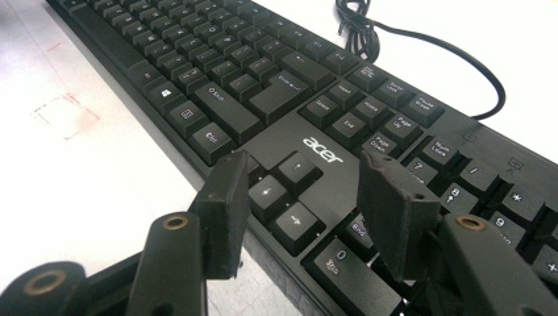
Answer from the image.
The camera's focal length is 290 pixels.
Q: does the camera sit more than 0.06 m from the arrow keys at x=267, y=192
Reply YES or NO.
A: YES
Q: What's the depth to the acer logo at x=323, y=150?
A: 0.145 m
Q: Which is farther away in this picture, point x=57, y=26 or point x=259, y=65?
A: point x=57, y=26
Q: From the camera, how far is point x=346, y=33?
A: 0.243 m
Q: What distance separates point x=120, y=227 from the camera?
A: 0.140 m
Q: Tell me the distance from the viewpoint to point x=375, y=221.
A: 0.085 m
